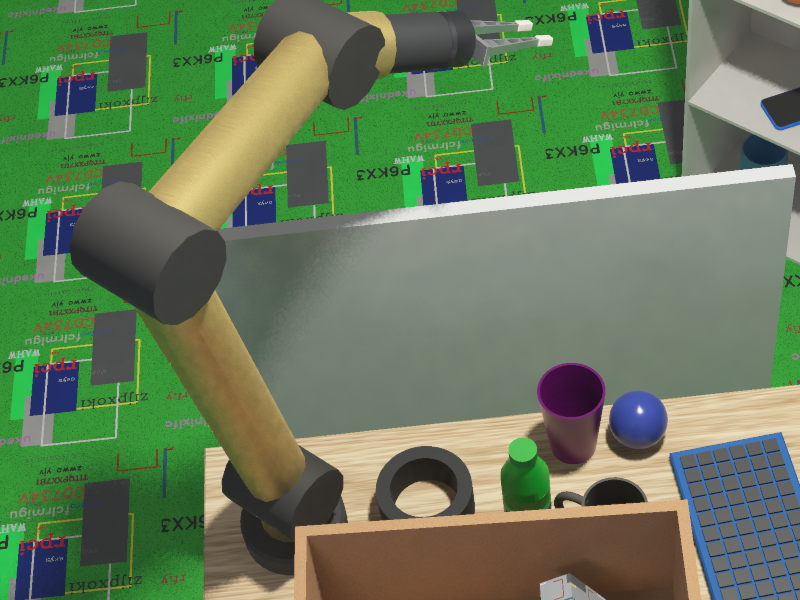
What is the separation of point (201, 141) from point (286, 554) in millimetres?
555

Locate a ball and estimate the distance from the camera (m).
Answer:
[638,419], 1.943 m

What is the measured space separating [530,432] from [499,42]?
0.46 m

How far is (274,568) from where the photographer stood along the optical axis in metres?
1.93

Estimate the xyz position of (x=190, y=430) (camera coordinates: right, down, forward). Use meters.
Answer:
(-0.358, 0.223, 2.969)

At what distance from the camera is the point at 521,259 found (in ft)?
7.07

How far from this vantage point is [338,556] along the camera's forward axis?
1.81m

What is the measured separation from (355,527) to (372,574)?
9.2 cm

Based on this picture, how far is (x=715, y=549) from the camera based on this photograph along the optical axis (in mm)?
1887

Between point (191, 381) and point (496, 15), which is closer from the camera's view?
point (191, 381)

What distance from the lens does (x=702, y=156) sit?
3107 mm

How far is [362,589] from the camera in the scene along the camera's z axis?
1.87m

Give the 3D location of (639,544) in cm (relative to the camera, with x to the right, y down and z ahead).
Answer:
(24.9, 25.4, 180.1)

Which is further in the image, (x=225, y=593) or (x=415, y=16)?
(x=225, y=593)

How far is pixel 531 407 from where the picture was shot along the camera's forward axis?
7.938 ft

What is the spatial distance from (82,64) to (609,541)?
2.08 meters

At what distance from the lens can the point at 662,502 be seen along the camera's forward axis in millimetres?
1754

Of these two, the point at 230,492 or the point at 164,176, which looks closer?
the point at 164,176

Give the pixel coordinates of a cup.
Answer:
[572, 400]
